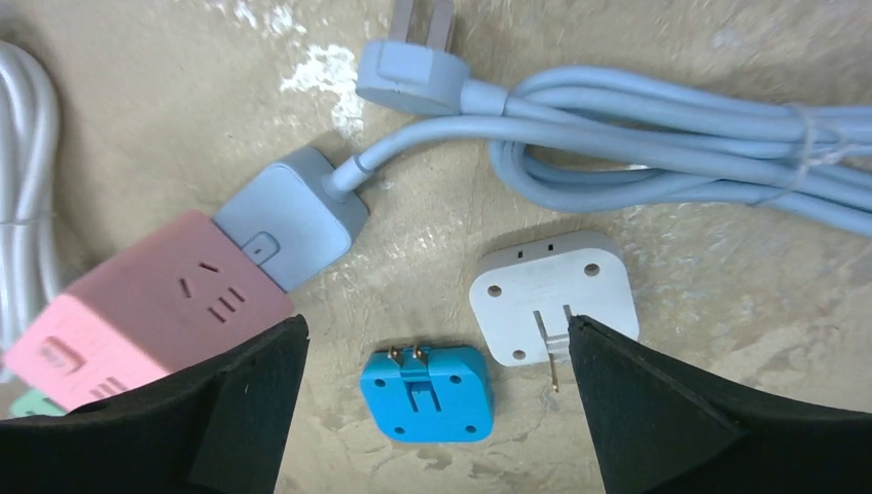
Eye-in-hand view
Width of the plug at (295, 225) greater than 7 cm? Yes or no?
no
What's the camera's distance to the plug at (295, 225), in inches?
6.9 in
